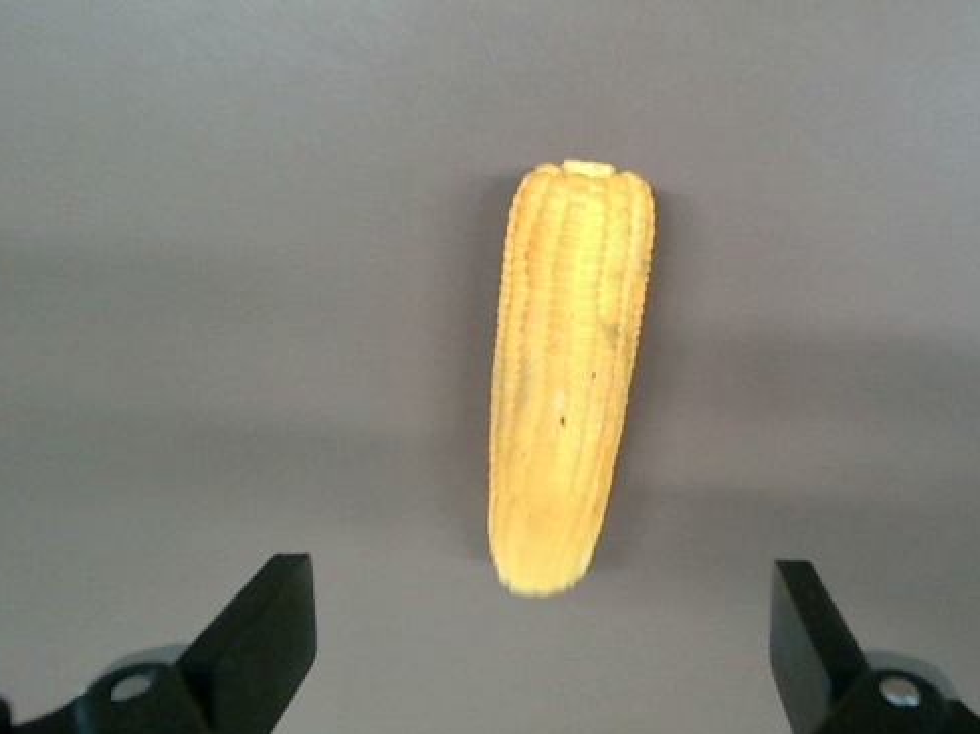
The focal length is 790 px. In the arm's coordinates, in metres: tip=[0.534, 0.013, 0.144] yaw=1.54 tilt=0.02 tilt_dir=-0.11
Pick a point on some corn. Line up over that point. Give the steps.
Corn: at (580, 231)
Where the gripper would land: (566, 429)
Offset right in the image ≈ 0.005 m
Offset up in the image ≈ 0.067 m
Image right, in the arm's axes = (cos(yaw), sin(yaw)) = (cos(1.54), sin(1.54)) = (0.031, 1.000)
Image up, in the arm's axes = (-sin(yaw), cos(yaw)) = (-1.000, 0.031)
Move = offset right × image right + offset up × image up = 0.005 × (0.031, 1.000) + 0.067 × (-1.000, 0.031) = (-0.067, 0.007) m
Goal = tip + move = (0.534, 0.013) + (-0.067, 0.007) = (0.467, 0.020) m
Length of the move = √((-0.067)² + 0.007²) = 0.067 m
Lined up already (within 0.02 m)? 0.067 ≥ 0.02, so no
